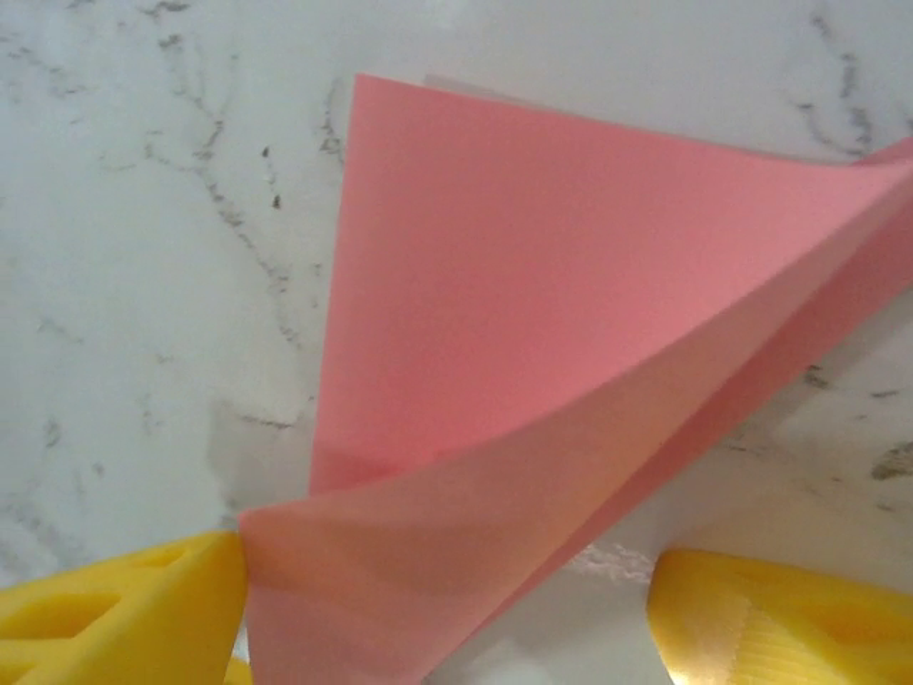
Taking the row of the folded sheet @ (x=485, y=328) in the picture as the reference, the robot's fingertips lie below it.
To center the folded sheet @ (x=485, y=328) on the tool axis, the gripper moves 4 millimetres to the right and 36 millimetres up.
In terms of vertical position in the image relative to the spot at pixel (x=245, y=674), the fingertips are further up.
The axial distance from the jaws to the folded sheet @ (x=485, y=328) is 15 millimetres.
